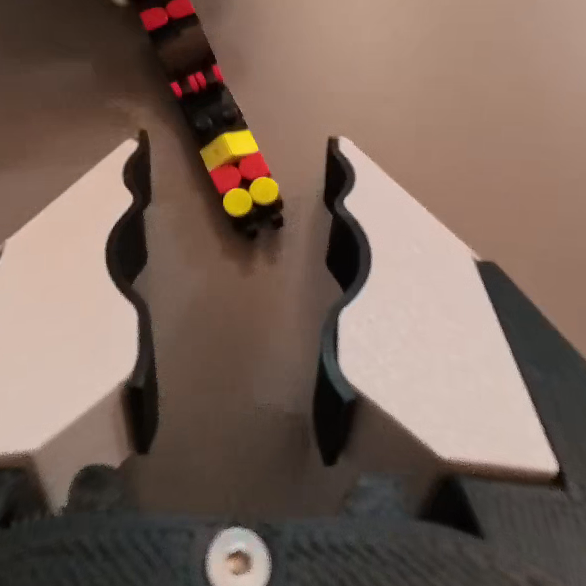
Query: Tell me the distance from the viewpoint to pixel (351, 173). Use inches.
Result: 4.5 inches
Query: Say how far pixel (75, 509) is from pixel (16, 411). Use inches.
Result: 0.6 inches
Query: what is the distance from camera to pixel (197, 401) minus the distance to pixel (16, 411)
Use inches.
Result: 3.3 inches
Query: ok so pixel (75, 509) and pixel (263, 88), which one is further away from the camera in this shot
Result: Pixel (263, 88)
